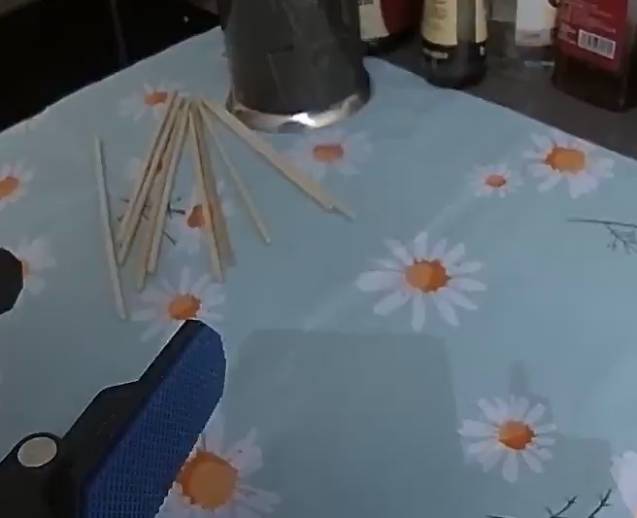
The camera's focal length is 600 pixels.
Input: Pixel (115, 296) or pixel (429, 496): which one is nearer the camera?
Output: Of pixel (115, 296) and pixel (429, 496), the lower depth value goes to pixel (429, 496).
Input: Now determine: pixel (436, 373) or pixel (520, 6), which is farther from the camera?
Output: Given pixel (436, 373) and pixel (520, 6), the farther one from the lens is pixel (520, 6).
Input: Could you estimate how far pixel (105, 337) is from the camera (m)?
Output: Along the camera's viewing axis, pixel (105, 337) is 0.315 m out.
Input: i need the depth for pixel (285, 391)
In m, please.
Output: The image puts pixel (285, 391) at a depth of 0.279 m.
